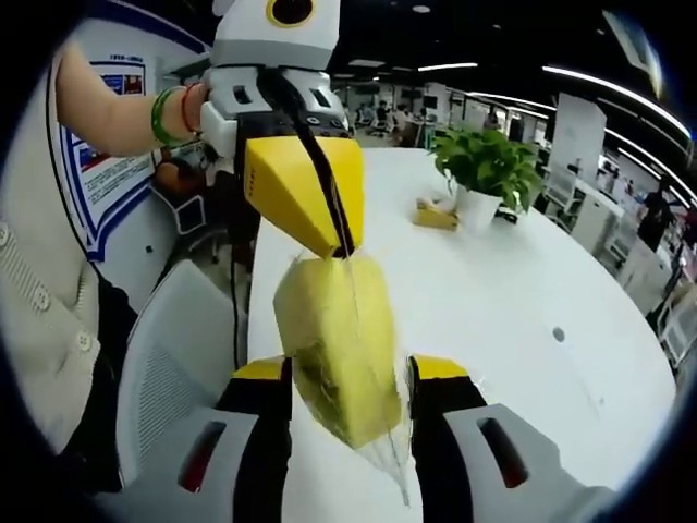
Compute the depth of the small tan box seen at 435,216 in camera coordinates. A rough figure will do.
The camera is 63 centimeters from the small tan box seen at 435,216.

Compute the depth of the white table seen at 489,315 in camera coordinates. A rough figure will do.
The camera is 39 centimeters from the white table seen at 489,315.

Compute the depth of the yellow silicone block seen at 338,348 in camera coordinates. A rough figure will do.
The camera is 8 centimeters from the yellow silicone block seen at 338,348.

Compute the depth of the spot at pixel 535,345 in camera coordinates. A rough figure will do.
The camera is 32 centimeters from the spot at pixel 535,345.

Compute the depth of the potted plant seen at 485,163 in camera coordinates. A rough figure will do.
The camera is 48 centimeters from the potted plant seen at 485,163.

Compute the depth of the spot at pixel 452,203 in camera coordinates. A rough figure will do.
The camera is 64 centimeters from the spot at pixel 452,203.

